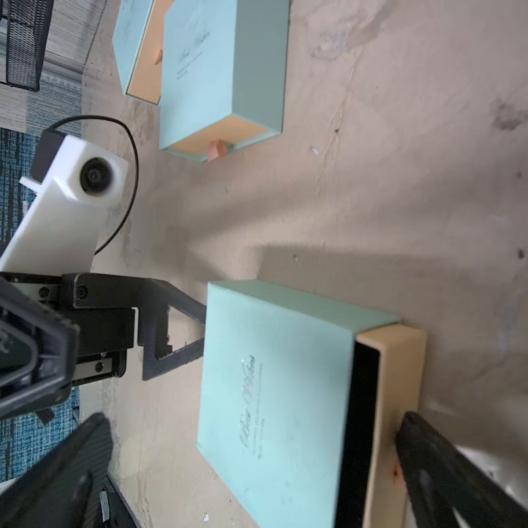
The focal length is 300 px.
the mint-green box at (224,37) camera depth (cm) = 16
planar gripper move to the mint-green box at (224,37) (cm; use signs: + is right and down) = -2, -12
